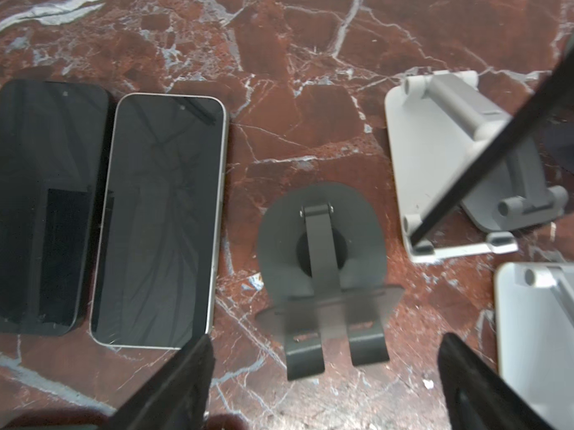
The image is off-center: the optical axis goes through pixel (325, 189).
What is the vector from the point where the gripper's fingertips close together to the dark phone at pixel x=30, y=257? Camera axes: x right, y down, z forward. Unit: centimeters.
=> (-17.9, -1.3, 7.3)
